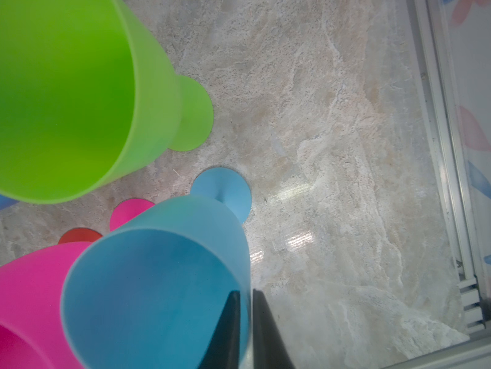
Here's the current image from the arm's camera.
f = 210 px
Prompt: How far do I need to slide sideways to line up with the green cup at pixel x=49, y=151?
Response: 95 millimetres to the left

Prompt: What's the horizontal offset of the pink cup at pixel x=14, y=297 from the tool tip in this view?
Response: 113 millimetres to the left

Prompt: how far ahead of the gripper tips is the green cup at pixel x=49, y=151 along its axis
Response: 37 millimetres

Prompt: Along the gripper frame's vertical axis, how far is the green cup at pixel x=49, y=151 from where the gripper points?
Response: 55 millimetres up

